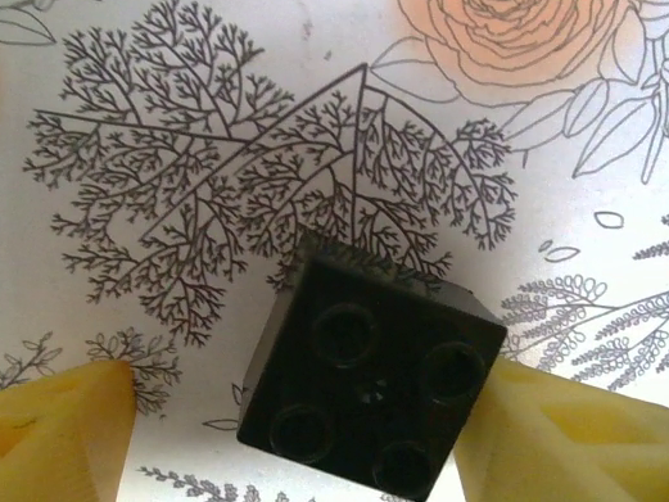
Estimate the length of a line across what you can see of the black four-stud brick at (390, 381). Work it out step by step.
Actual span ≈ 3.2 cm
Edge pixels: (273, 340), (470, 410)
Apparent span = √((470 − 273)² + (410 − 340)²) = 209 px
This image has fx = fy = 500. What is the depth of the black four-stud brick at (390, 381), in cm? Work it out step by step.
Depth = focal length × actual span ÷ apparent span = 500 × 3.2 ÷ 209 = 7.7 cm
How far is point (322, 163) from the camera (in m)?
0.088
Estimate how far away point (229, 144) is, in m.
0.087
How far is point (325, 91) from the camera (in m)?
0.086
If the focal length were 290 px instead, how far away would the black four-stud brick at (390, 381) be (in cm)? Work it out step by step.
Depth = focal length × actual span ÷ apparent span = 290 × 3.2 ÷ 209 = 4.4 cm
